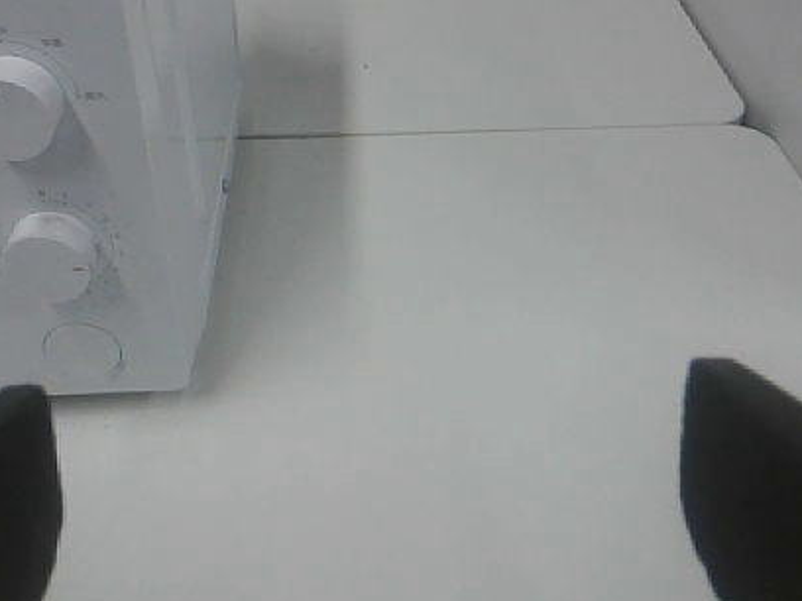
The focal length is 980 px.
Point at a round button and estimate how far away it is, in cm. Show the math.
Location: (83, 350)
Endpoints: (44, 351), (120, 351)
Apparent size = 120 − 44 = 76 px
Physical size ≈ 3.5 cm
Depth = focal length × physical size ÷ apparent size = 980 × 3.5 ÷ 76 = 45.1 cm
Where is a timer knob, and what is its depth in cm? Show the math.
Location: (8, 105)
Endpoints: (9, 55), (9, 160)
Apparent size = 160 − 55 = 105 px
Physical size ≈ 4.0 cm
Depth = focal length × physical size ÷ apparent size = 980 × 4.0 ÷ 105 = 37.3 cm
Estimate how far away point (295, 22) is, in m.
0.817
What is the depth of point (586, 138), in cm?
67.2
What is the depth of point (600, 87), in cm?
72.7
